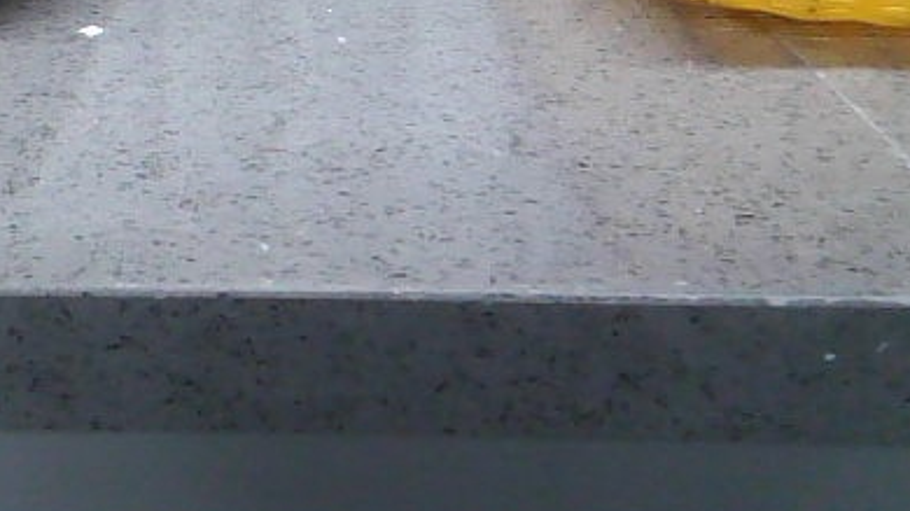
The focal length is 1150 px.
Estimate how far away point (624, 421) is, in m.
0.262
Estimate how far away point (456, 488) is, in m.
0.295
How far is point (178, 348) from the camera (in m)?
0.257
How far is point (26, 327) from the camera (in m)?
0.255
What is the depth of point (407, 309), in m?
0.251
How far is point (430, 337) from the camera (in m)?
0.253
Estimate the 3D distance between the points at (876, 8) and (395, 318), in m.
0.217
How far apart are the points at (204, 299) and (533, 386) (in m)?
0.077
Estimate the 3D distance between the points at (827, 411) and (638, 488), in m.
0.056
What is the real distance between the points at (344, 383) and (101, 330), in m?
0.056
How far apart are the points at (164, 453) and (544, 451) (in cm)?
9.7
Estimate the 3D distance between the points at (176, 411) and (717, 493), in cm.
14.2
